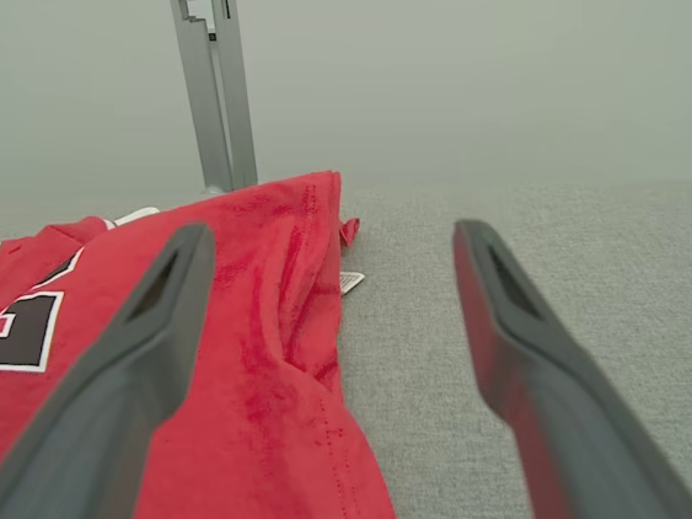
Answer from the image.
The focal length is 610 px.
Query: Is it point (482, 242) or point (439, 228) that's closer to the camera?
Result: Point (482, 242).
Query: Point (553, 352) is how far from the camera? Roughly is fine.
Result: Approximately 8 cm.
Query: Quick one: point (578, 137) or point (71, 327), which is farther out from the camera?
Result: Point (578, 137).
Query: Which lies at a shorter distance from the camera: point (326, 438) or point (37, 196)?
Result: Point (326, 438).
